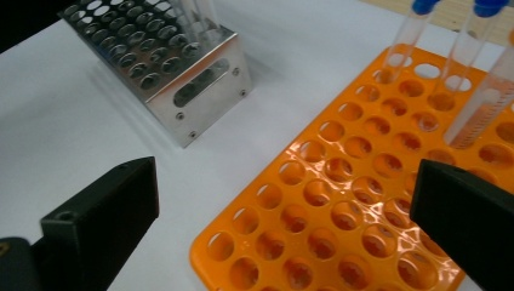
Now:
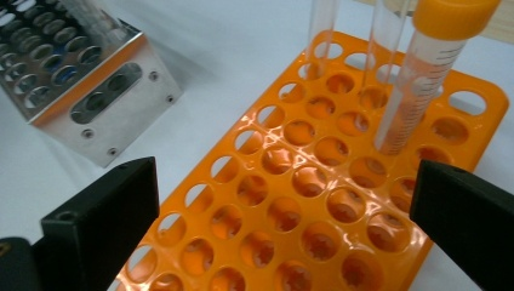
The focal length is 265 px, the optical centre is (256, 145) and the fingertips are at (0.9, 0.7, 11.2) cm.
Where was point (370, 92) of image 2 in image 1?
[439, 97]
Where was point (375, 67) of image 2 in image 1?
[446, 77]
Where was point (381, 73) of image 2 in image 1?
[451, 82]
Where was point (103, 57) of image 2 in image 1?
[204, 52]
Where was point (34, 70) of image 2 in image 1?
[144, 60]
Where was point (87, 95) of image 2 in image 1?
[187, 83]
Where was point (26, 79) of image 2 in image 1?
[138, 66]
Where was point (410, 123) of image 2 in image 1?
[479, 127]
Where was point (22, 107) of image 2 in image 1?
[138, 89]
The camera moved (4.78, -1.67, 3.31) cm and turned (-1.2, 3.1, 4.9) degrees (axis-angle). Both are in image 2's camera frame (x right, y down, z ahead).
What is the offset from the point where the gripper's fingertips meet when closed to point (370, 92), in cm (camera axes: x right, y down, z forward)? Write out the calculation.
Match in image 1: (439, 97)
Lens distortion: small
Corrected for the turn = (439, 97) rotated by (1.2, -3.1, -4.9) degrees = (415, 79)
Shift in x = 415 − 370 = 45 px
Pixels from centre = 415 − 256 = 159 px
Depth = (focal length × move right − pixels from centre × move ahead) / shift = (265 × 4.78 − 159 × 3.31) / 45 = (1266.7 − 526.29) / 45 = 740.41 / 45 = 16.5 cm
Right of the camera = (x − centre x) × depth / focal length = (370 − 256) × 16.5 / 265 = 7.1 cm
Down from the camera = (y − centre y) × depth / focal length = (92 − 145) × 16.5 / 265 = -3.3 cm
Offset = (right, down, depth) − fingertips = (7.1, -3.3, 16.5) − (0.9, 0.7, 11.2) = (6.2, -4.0, 5.3) cm
Between the fingers? no
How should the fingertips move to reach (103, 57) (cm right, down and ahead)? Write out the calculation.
Match in image 1: (204, 52)
Lens distortion: small
Corrected for the turn = (204, 52) rotated by (1.2, -3.1, -4.9) degrees = (180, 50)
Shift in x = 180 − 103 = 77 px
Pixels from centre = 180 − 256 = -76 px
Depth = (focal length × move right − pixels from centre × move ahead) / shift = (265 × 4.78 − (-76) × 3.31) / 77 = (1266.7 − (-251.56)) / 77 = 1518.26 / 77 = 19.7 cm
Right of the camera = (x − centre x) × depth / focal length = (103 − 256) × 19.7 / 265 = -11.4 cm
Down from the camera = (y − centre y) × depth / focal length = (57 − 145) × 19.7 / 265 = -6.5 cm
Offset = (right, down, depth) − fingertips = (-11.4, -6.5, 19.7) − (0.9, 0.7, 11.2) = (-12.3, -7.2, 8.5) cm
Between the fingers? no
